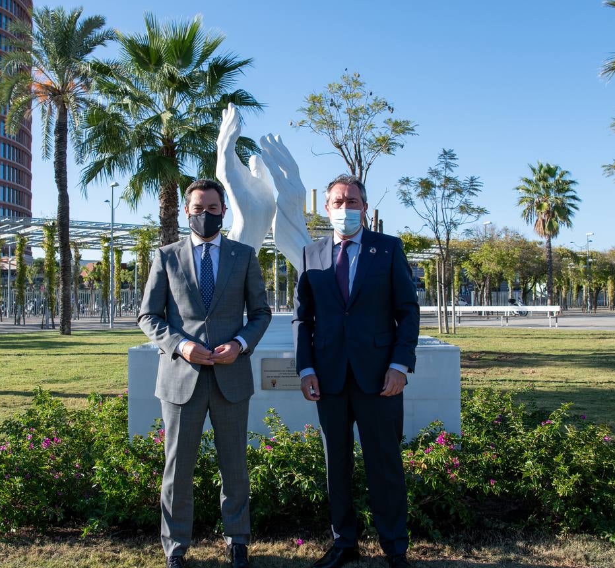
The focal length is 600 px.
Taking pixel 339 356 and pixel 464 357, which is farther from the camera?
pixel 464 357

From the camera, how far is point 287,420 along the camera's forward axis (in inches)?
193

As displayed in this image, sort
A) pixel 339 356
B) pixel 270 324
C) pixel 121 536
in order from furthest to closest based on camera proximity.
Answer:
pixel 270 324
pixel 121 536
pixel 339 356

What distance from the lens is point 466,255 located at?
43.3 metres

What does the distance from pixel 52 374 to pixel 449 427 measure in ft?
27.0

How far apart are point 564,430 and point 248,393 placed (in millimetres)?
3333

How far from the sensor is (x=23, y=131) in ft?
250

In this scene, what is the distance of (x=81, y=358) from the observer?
13.4m

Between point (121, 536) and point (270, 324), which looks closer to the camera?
point (121, 536)

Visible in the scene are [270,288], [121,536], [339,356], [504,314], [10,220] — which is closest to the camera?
[339,356]

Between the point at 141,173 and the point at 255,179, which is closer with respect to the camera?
the point at 255,179

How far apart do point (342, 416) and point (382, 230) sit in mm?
13610

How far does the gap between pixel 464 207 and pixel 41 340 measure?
44.6ft

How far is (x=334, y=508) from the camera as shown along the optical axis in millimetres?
3268

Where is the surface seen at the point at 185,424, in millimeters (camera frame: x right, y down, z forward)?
(-631, 729, 3121)

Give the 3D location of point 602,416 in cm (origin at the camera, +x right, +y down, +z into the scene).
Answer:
(342, 153, 701)

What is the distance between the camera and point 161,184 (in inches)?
515

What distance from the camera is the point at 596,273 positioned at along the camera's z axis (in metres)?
52.5

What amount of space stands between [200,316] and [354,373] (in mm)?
856

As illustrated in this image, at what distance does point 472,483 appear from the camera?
12.5 feet

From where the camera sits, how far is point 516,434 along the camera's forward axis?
4742 mm

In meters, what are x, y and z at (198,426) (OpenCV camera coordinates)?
(-0.57, 0.75, 3.16)

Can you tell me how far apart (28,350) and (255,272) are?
46.1ft
